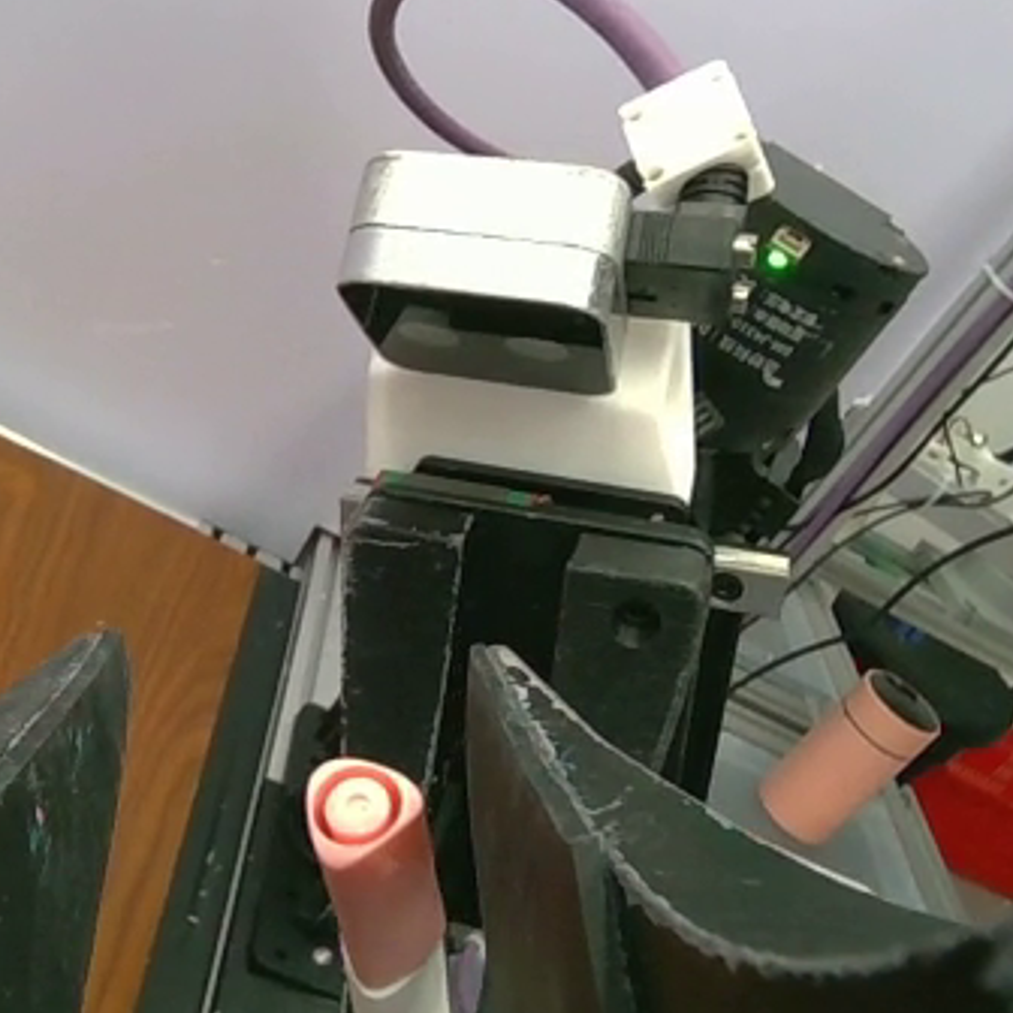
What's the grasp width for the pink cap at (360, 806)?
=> 0.012 metres wide.
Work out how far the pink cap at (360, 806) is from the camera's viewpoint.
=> The pink cap at (360, 806) sits about 0.124 metres away.
